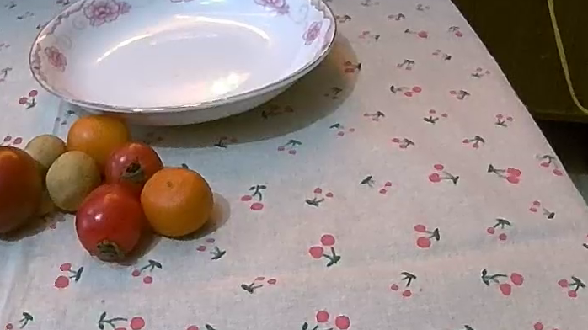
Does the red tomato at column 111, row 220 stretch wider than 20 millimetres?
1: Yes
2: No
1
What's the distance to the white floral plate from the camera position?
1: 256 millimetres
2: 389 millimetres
2
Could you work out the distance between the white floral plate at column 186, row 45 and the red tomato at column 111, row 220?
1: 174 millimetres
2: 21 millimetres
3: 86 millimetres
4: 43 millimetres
1
